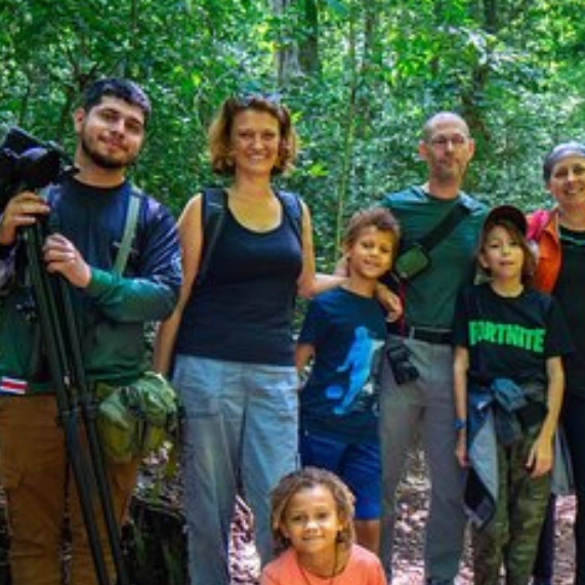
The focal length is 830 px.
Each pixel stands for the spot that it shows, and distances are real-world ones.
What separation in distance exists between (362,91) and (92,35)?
4.06m

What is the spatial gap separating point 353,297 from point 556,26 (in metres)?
13.7

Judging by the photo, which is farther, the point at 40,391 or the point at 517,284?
the point at 517,284

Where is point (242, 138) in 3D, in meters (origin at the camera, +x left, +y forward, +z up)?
(0.20, 3.59, 0.64)

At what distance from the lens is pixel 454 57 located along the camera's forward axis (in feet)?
27.5

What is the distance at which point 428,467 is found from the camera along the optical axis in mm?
4219

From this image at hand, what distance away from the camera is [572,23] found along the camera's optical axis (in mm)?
15179

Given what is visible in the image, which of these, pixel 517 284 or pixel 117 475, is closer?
pixel 117 475

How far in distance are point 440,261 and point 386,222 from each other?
405 millimetres

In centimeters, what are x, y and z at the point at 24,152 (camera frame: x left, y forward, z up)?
(93, 307, 48)

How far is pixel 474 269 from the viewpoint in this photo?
4.09 meters

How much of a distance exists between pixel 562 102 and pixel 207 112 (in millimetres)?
12219

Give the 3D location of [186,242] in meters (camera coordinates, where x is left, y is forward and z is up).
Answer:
(0.43, 3.55, 0.20)

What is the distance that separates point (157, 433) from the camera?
3.17 m

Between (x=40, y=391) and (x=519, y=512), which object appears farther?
(x=519, y=512)

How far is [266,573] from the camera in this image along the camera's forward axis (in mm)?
3224

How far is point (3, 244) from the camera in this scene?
121 inches

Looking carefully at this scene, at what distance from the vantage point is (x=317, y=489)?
10.5ft

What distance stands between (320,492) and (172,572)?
1.59 metres

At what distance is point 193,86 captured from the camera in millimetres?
5870

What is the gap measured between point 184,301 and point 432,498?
1671 mm

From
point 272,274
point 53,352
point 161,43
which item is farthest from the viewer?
point 161,43

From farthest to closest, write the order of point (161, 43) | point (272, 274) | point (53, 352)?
point (161, 43) > point (272, 274) > point (53, 352)
